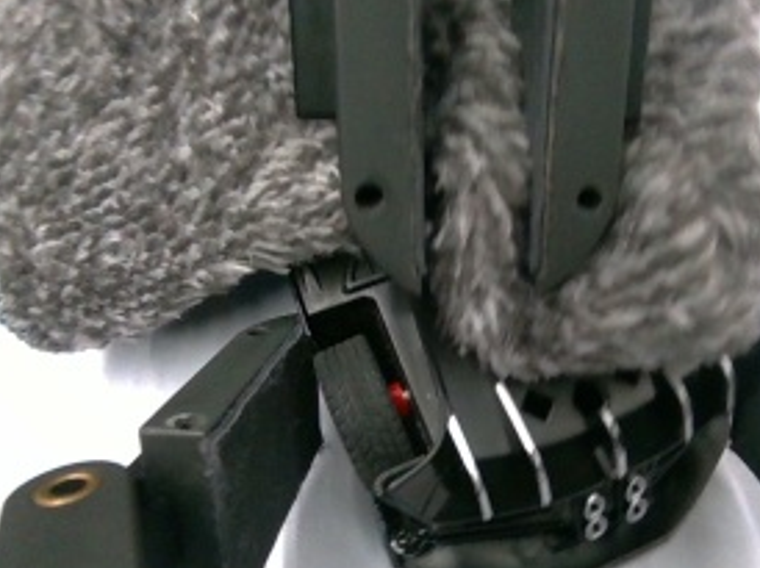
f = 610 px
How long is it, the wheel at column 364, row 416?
approx. 1.7 centimeters
